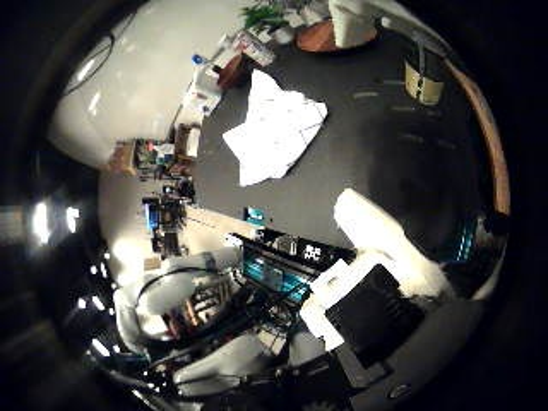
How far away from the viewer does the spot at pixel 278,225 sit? It's 33.0 cm away.
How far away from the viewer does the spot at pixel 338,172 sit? It's 23.6 cm away.
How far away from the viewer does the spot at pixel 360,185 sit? It's 20.9 cm away.
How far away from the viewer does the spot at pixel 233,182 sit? It's 45.7 cm away.
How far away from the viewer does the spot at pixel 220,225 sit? It's 202.2 cm away.
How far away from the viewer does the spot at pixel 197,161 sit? It's 72.8 cm away.
